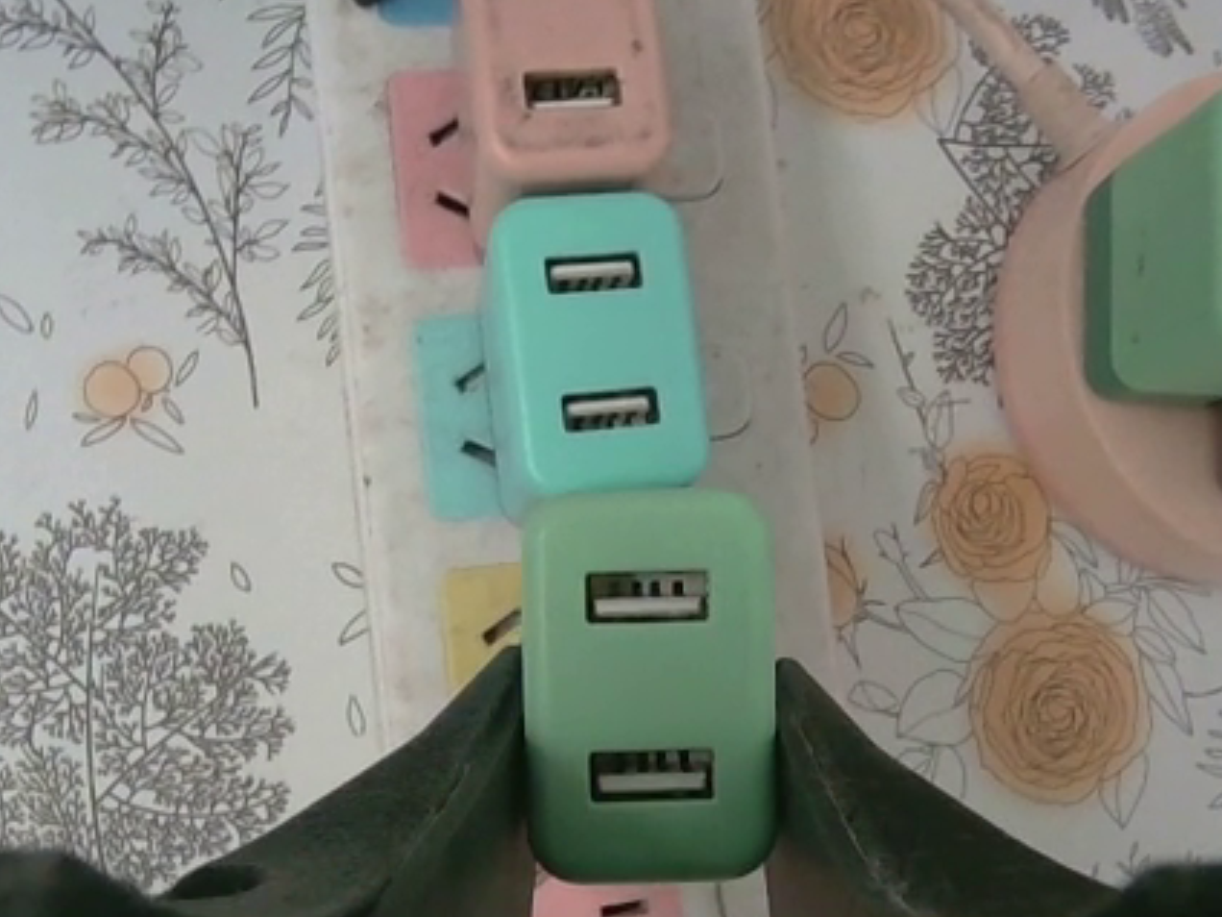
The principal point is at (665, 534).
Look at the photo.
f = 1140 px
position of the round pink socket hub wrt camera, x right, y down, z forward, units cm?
(8.0, -1.5, 21.1)
